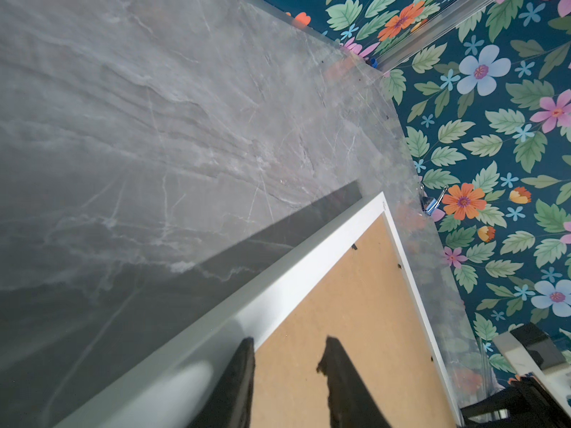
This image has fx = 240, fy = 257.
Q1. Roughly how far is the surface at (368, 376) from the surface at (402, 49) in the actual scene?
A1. 62.4 centimeters or so.

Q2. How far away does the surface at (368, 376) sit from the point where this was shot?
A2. The camera is 15.8 centimeters from the surface at (368, 376).

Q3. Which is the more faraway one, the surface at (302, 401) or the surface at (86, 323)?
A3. The surface at (302, 401) is further away.

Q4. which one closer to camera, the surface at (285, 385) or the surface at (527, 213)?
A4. Pretty sure it's the surface at (285, 385).

